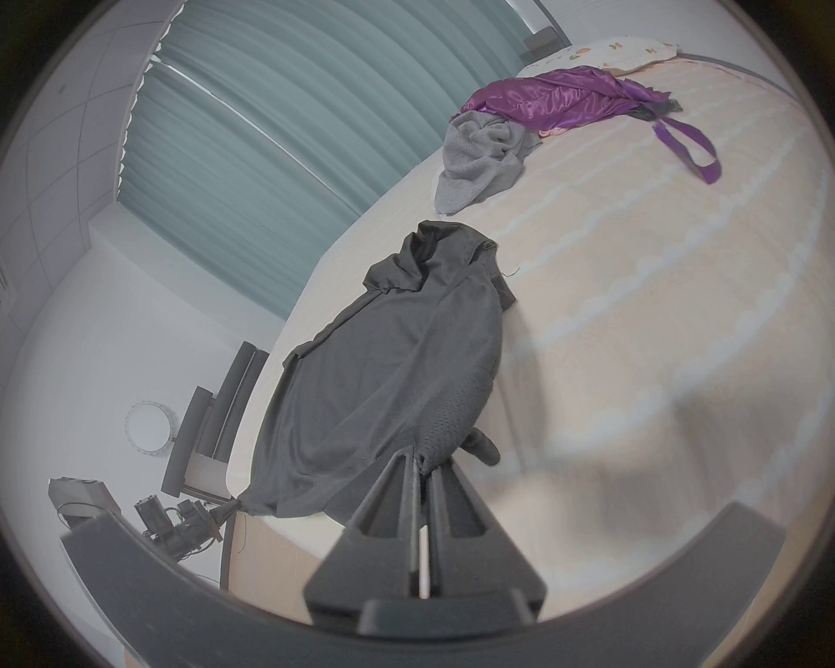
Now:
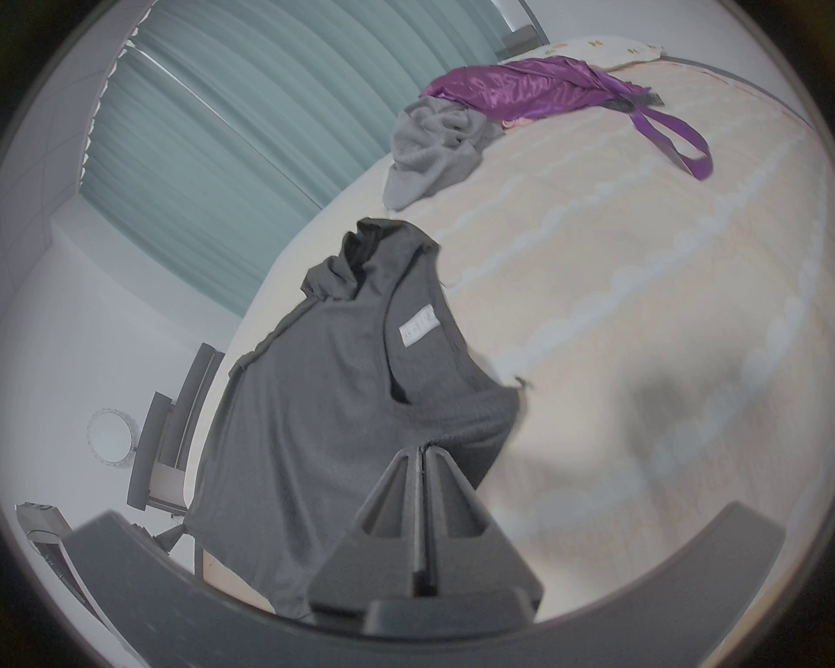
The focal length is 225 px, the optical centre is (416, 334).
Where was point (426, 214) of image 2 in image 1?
[479, 217]
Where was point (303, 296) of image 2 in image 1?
[363, 290]
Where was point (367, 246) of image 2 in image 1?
[427, 245]
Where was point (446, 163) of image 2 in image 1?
[495, 173]
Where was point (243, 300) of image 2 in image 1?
[284, 303]
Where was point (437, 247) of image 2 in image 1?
[495, 245]
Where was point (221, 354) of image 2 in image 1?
[262, 351]
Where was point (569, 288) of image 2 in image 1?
[606, 274]
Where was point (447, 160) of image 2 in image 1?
[496, 170]
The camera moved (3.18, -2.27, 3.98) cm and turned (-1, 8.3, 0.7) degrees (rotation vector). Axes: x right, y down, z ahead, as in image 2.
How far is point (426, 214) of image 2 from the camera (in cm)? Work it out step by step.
Match in image 1: (479, 217)
Lens distortion: too large to triangulate
Depth: about 26.0 cm
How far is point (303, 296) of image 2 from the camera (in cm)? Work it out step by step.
Match in image 1: (363, 290)
Lens distortion: too large to triangulate
Depth: about 39.1 cm
